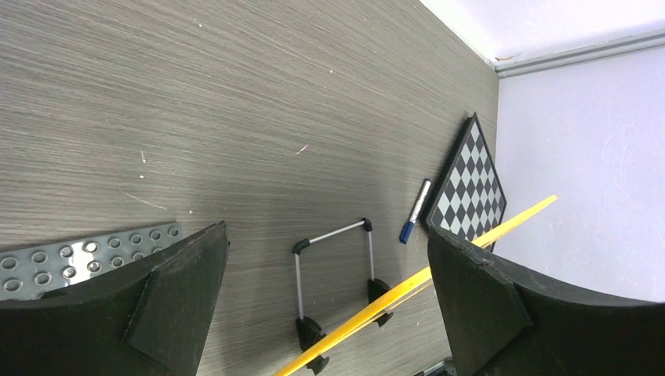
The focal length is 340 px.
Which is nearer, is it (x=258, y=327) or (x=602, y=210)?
(x=258, y=327)

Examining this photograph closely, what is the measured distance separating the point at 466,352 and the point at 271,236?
318mm

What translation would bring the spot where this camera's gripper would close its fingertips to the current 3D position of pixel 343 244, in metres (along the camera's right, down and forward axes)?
(0.019, 0.061, 0.341)

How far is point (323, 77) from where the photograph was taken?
45.7 cm

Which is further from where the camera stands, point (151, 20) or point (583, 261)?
point (583, 261)

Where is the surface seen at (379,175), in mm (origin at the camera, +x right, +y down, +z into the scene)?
(76, -23, 549)

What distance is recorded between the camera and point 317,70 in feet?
1.480

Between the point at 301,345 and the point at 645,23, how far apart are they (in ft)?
3.028

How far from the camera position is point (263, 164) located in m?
0.394

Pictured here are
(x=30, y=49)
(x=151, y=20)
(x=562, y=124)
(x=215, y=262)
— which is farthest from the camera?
(x=562, y=124)

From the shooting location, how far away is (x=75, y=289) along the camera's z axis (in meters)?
0.077

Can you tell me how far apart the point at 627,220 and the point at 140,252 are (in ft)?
3.079

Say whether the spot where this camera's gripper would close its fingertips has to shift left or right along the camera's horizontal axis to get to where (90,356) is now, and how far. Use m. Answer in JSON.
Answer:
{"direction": "left", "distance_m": 0.044}

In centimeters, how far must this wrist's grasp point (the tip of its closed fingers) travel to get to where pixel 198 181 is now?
23.2

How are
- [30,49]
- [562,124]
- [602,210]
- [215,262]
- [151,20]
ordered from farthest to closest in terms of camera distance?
[562,124] > [602,210] > [151,20] > [30,49] > [215,262]

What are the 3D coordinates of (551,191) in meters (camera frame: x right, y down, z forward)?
(0.556, 0.003, 0.851)

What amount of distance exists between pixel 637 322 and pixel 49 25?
0.361 meters

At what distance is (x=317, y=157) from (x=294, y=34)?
15.7 cm

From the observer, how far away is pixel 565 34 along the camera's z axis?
754 millimetres

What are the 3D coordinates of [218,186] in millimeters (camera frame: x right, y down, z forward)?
(-119, -4, 354)

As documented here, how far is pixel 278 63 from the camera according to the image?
40.6 centimetres

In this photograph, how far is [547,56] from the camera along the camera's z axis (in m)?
0.849

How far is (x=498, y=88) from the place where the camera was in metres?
0.927

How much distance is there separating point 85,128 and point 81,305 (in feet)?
0.884

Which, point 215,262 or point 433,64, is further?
point 433,64

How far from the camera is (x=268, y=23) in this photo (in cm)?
39.4

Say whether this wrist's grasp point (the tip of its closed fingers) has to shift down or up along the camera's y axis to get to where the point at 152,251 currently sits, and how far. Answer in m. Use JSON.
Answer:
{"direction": "down", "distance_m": 0.037}
